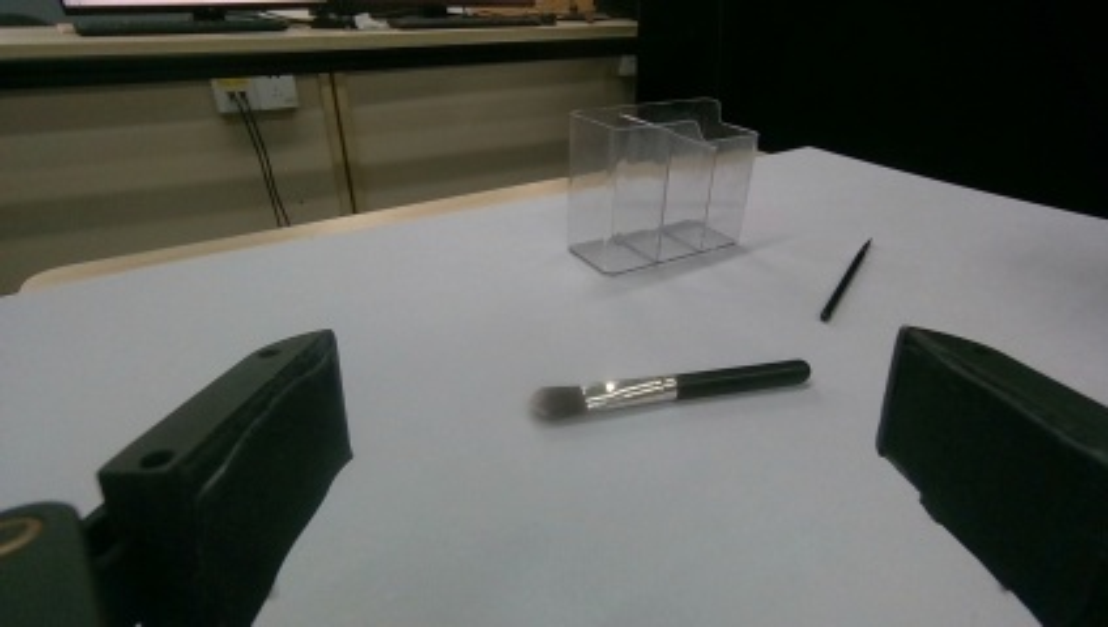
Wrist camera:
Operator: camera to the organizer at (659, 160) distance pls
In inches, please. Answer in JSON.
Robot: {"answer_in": 14.4}
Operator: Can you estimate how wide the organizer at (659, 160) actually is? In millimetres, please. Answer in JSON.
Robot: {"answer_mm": 130}
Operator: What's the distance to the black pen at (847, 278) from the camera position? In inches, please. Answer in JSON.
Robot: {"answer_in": 15.3}
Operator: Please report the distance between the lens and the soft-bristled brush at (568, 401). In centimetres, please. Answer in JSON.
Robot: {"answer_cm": 26.4}
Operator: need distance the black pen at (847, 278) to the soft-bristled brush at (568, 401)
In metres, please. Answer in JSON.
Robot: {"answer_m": 0.241}
